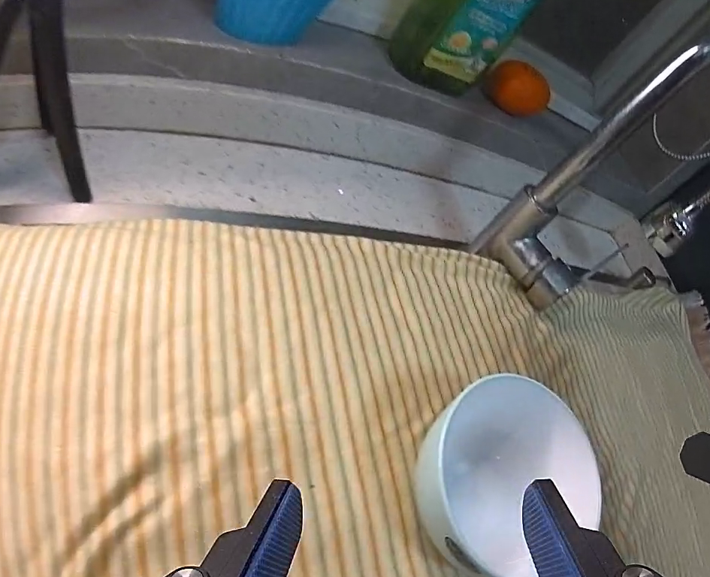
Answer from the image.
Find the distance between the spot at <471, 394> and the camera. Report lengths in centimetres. 21
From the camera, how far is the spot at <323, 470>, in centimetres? 22
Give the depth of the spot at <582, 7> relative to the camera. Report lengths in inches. 20
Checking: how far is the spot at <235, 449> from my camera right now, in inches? 8
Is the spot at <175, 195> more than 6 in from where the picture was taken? yes
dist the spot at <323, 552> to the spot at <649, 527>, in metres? 0.28
